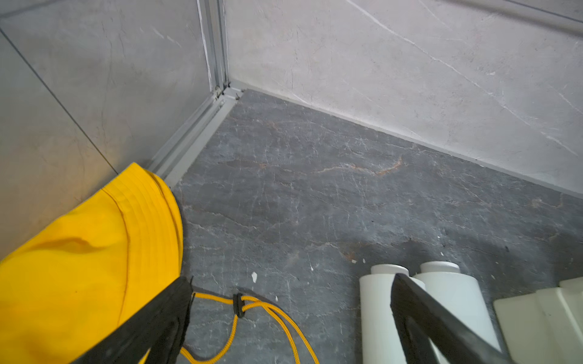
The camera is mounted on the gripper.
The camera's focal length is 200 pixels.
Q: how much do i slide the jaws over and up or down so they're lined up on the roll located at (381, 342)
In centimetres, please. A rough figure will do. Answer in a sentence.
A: You point straight at the roll located at (381, 342) after moving 8 centimeters right and 12 centimeters down.
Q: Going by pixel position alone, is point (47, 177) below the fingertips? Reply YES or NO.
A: NO.
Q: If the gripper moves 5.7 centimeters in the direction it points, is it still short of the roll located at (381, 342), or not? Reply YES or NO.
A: NO
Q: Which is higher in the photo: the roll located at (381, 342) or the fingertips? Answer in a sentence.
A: The fingertips are higher in the photo.
